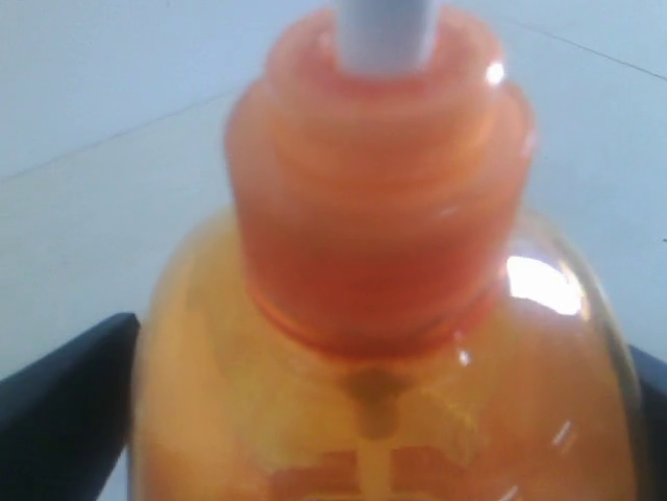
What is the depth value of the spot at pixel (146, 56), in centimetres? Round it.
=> 47cm
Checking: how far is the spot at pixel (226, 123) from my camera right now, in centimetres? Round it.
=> 50cm
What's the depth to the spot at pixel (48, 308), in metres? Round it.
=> 0.35m
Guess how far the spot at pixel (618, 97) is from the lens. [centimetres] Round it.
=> 47cm
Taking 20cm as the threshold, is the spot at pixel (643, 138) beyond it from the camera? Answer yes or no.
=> yes
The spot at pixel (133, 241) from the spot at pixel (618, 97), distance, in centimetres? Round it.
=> 44cm
